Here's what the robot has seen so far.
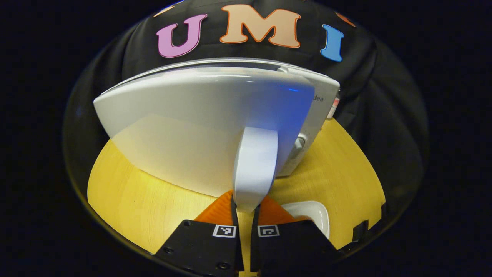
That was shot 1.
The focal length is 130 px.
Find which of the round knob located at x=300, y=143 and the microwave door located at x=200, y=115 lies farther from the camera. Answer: round knob
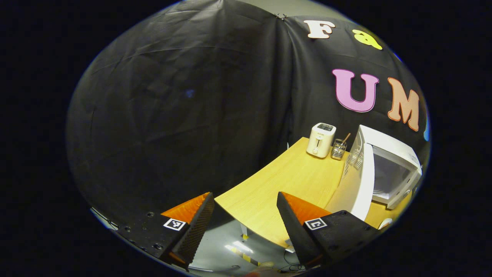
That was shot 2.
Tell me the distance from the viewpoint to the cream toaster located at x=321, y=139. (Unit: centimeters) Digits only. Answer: 56.2
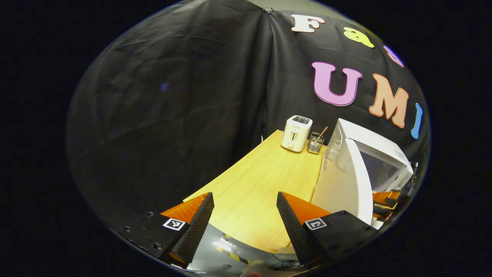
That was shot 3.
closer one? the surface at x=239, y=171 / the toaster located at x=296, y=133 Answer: surface at x=239, y=171
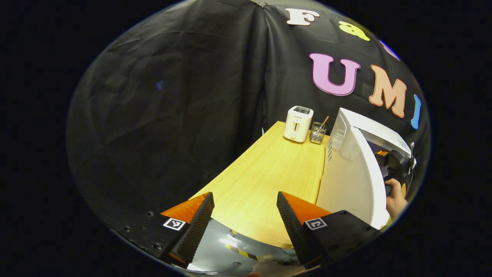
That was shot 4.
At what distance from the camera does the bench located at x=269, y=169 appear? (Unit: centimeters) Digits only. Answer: 43.8
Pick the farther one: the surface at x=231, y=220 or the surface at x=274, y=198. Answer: surface at x=274, y=198
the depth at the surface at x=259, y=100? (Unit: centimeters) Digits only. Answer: 85.2
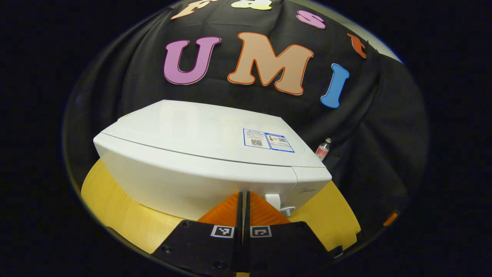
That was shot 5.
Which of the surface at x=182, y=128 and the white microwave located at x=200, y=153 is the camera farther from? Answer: surface at x=182, y=128
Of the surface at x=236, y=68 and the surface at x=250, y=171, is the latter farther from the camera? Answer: no
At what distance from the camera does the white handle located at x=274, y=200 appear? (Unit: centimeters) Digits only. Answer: 13.6
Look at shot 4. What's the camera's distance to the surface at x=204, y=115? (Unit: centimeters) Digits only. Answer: 46.3
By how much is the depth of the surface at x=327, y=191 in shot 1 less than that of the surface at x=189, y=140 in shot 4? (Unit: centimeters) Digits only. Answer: 21.1
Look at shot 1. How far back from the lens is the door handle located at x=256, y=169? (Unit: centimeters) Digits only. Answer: 7.6
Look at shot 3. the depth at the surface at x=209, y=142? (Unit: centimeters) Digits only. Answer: 54.2
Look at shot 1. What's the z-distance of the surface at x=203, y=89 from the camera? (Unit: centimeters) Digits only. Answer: 7.4
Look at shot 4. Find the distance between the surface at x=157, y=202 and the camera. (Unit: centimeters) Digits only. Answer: 35.1
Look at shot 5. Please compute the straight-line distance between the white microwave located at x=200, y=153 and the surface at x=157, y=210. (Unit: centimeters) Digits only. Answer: 22.4
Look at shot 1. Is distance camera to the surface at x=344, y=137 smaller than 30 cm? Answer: no
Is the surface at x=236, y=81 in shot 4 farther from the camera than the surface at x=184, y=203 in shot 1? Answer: yes
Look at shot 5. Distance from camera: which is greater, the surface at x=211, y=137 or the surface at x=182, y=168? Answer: surface at x=211, y=137
